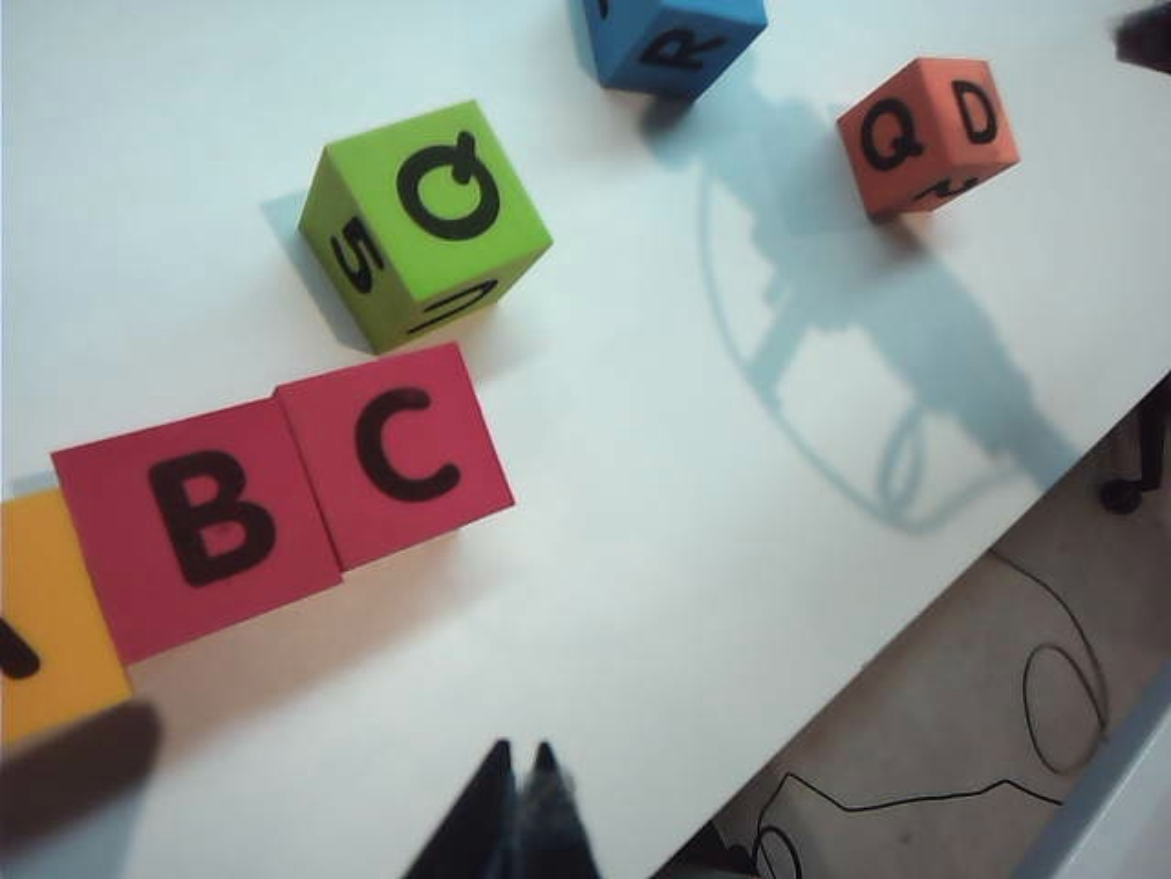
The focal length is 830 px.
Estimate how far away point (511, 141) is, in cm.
32.1
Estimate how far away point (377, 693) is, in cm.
25.5
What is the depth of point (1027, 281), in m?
0.458
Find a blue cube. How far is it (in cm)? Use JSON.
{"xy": [661, 46], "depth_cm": 32.6}
